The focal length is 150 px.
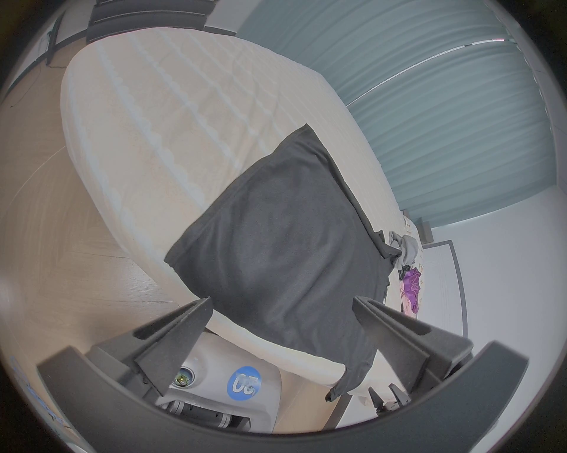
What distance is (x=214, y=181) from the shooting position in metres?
0.18

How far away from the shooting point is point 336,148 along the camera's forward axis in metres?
0.47

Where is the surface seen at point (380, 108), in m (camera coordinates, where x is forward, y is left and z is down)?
(1.035, -0.894, -1.081)

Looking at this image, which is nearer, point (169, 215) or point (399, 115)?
point (169, 215)

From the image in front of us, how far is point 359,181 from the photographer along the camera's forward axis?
21.14 inches

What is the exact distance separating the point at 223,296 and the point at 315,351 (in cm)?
18.8

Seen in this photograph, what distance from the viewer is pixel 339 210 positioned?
349 millimetres

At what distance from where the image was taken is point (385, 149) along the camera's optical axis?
4.085 ft

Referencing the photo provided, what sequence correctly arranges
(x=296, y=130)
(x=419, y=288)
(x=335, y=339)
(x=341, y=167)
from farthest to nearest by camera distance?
(x=419, y=288)
(x=341, y=167)
(x=296, y=130)
(x=335, y=339)

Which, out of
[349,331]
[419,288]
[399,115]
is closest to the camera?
[349,331]

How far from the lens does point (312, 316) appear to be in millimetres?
223

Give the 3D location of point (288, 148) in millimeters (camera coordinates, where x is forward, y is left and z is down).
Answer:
(281, -11, -154)

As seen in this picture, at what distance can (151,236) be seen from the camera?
125 millimetres

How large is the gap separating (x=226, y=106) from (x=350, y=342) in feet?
1.74

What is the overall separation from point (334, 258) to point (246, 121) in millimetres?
306

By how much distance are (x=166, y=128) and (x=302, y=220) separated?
24.1 centimetres

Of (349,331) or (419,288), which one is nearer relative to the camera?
(349,331)

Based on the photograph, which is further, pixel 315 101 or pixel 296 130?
pixel 315 101

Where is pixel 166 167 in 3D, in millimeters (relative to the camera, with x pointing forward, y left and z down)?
(141, 133, -68)

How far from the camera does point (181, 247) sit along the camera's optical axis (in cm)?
13.7

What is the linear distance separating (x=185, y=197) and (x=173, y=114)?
12.6 centimetres

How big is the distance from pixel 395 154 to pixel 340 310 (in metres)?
1.64

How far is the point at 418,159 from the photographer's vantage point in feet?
3.69
